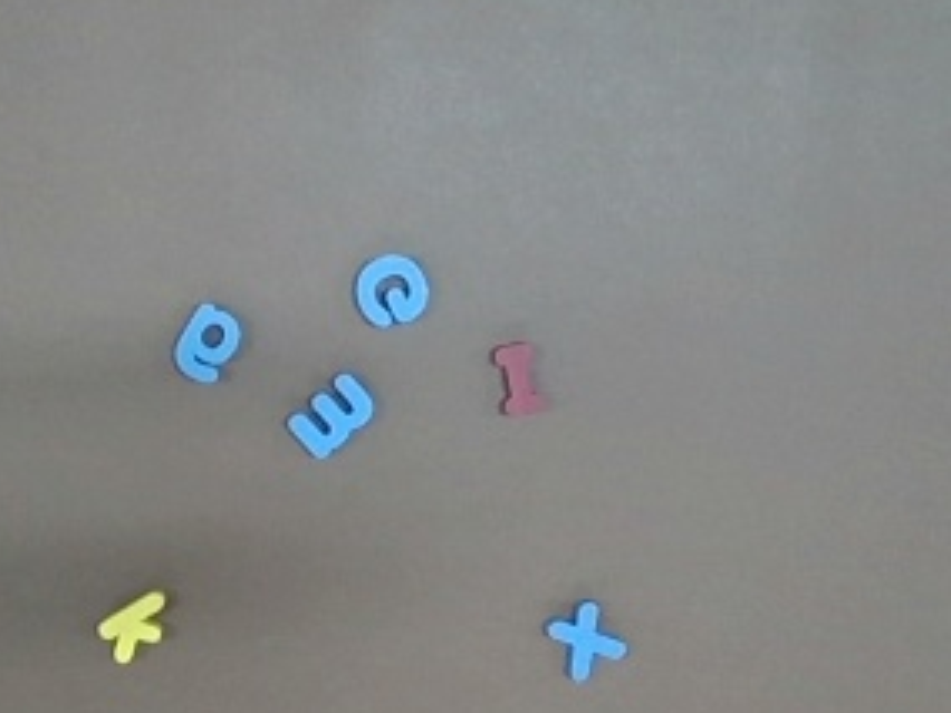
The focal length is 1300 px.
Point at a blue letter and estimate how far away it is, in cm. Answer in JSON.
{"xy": [326, 426], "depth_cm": 58.4}
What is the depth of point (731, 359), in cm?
59.2
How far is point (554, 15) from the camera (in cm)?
56.8
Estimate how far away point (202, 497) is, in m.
0.592
